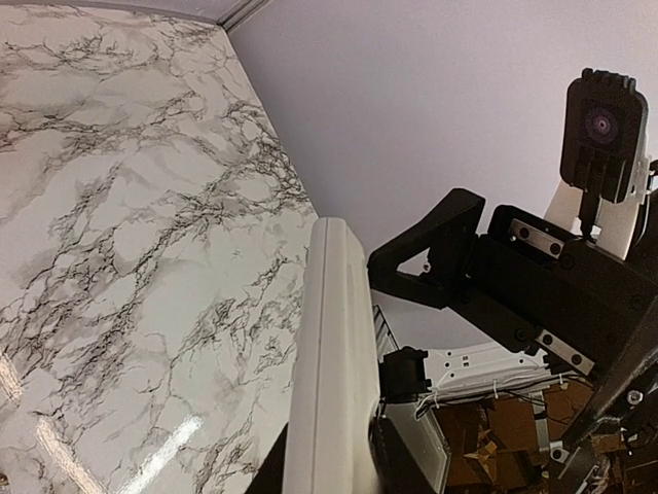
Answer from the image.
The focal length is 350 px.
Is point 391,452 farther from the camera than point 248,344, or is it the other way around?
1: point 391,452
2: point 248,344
2

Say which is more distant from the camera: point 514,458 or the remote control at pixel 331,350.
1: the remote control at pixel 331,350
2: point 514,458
2

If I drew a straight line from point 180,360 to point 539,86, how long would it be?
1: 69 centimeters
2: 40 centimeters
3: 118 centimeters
1

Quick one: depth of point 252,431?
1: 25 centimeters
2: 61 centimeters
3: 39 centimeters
3

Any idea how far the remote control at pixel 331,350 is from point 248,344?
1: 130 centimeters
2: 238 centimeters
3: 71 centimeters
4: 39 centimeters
4

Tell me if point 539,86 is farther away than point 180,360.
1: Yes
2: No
1

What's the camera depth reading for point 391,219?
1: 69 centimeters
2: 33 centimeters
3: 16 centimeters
1

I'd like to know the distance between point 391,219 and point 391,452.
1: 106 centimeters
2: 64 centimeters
2

